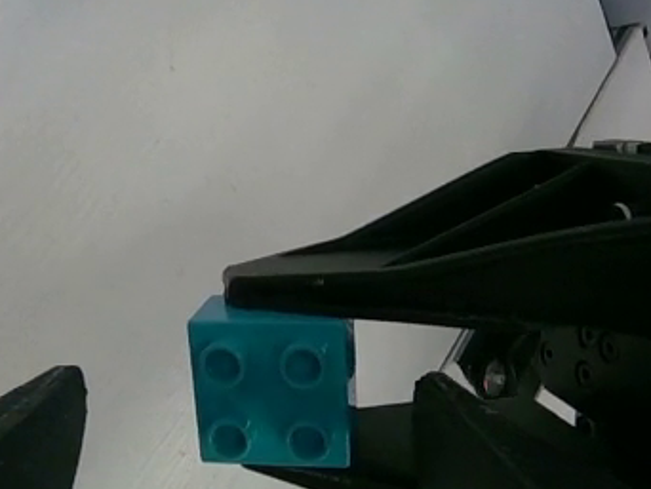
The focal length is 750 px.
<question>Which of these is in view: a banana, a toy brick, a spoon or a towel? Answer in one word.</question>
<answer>Brick</answer>
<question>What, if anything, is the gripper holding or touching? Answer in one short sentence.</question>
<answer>A black gripper finger is touching a teal toy brick with four round studs.</answer>
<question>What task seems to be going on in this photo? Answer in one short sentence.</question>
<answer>A robot seems to be picking up or handling a small object above a pale surface.</answer>
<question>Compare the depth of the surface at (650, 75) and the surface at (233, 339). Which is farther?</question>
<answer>The surface at (650, 75)</answer>
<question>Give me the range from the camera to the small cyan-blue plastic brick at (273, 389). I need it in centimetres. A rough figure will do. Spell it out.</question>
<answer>Fourteen centimetres</answer>
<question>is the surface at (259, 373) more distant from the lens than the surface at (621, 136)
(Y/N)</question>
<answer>N</answer>
